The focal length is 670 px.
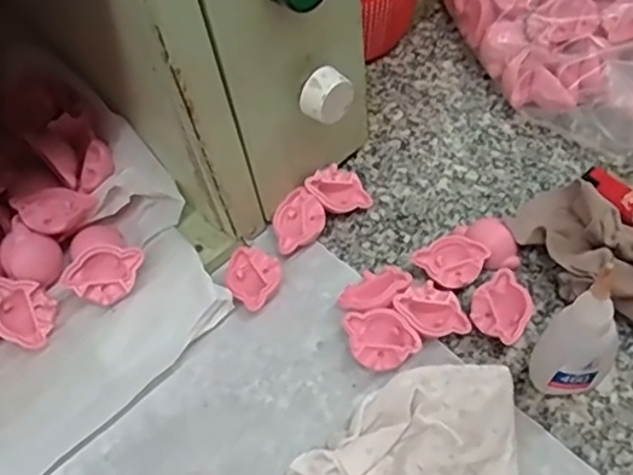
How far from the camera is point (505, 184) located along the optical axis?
1.257ft

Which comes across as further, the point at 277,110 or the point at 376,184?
the point at 376,184

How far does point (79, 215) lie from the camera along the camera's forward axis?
34.3 cm

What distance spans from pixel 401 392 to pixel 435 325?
44 mm

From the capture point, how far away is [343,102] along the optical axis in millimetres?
326

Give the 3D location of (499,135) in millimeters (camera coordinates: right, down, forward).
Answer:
(111, -61, 404)

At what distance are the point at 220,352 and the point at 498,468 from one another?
144 mm

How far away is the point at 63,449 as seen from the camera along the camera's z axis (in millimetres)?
306

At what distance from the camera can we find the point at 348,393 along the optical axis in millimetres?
320

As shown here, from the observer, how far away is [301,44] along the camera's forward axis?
0.317m

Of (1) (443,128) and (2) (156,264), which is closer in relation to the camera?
(2) (156,264)

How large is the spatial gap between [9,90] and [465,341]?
0.280m

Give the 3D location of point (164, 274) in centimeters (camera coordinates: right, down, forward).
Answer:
(-7.7, 1.9, 34.6)

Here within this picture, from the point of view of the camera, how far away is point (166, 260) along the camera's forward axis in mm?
351

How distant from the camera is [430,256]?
1.129ft

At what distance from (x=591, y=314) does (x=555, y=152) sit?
0.159 metres

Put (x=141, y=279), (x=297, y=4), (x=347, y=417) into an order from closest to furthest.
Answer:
(x=297, y=4)
(x=347, y=417)
(x=141, y=279)

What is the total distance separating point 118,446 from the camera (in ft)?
1.034

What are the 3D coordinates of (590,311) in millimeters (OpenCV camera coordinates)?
(107, 29, 259)

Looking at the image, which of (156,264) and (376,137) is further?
(376,137)

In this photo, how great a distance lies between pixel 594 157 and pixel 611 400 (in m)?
0.150

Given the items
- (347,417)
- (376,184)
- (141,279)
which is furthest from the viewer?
(376,184)

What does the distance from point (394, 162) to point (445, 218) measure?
5.1cm
